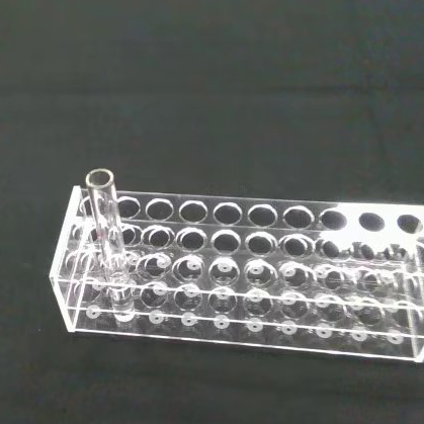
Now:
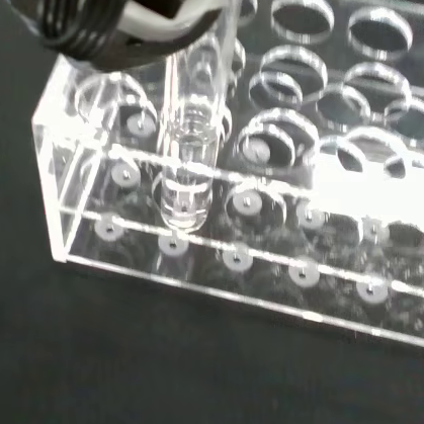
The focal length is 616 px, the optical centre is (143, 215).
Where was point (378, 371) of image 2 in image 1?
[227, 361]
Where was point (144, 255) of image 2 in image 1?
[111, 323]
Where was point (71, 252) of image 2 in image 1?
[76, 327]
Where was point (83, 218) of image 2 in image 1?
[80, 310]
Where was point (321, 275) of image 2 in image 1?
[198, 320]
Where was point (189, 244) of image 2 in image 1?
[134, 315]
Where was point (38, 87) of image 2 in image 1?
[51, 244]
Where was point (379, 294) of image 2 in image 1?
[226, 325]
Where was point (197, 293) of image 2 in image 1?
[139, 338]
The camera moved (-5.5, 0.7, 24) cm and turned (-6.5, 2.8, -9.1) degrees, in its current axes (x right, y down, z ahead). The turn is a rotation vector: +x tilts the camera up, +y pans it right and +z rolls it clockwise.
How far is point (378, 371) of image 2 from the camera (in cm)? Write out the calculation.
Same point in image 1: (227, 361)
Lens distortion: small
Without the rotation = (227, 361) rotated by (6.5, -2.8, 9.1) degrees = (177, 297)
Disparity in x = 177 − 378 = -201 px
Pixels from centre = 177 − 143 = 34 px
Depth = (focal length × move right − pixels from centre × move ahead) ÷ disparity = (616 × (-5.5) − 34 × 24) ÷ (-201) = (-3388 − 816) ÷ (-201) = -4204 ÷ (-201) = 20.9 cm
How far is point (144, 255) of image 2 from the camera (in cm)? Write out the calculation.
Same point in image 1: (111, 323)
Lens distortion: small
Without the rotation = (111, 323) rotated by (6.5, -2.8, 9.1) degrees = (70, 244)
Disparity in x = 70 − 144 = -74 px
Pixels from centre = 70 − 143 = -73 px
Depth = (focal length × move right − pixels from centre × move ahead) ÷ disparity = (616 × (-5.5) − (-73) × 24) ÷ (-74) = (-3388 − (-1752)) ÷ (-74) = -1636 ÷ (-74) = 22.1 cm
